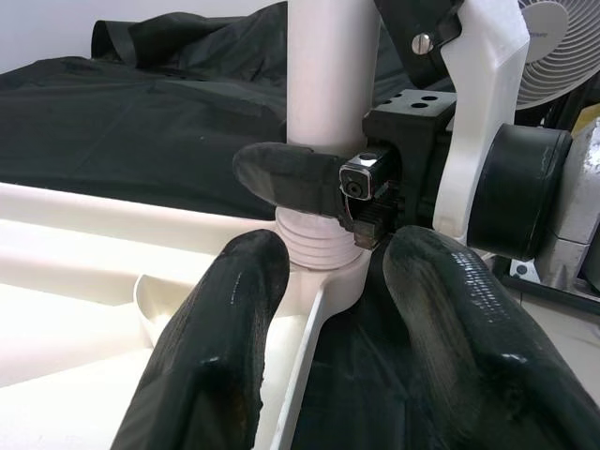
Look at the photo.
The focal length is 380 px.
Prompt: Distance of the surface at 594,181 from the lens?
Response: ~10.2 centimeters

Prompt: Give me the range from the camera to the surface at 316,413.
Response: ~18.5 centimeters

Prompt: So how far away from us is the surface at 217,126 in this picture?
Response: ~38.9 centimeters

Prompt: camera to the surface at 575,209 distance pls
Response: ~10.6 centimeters

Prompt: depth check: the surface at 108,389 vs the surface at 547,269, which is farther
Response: the surface at 108,389

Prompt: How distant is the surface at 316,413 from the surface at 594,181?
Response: ~15.1 centimeters

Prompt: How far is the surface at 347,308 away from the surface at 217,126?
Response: ~24.6 centimeters

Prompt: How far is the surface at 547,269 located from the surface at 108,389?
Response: ~18.1 centimeters

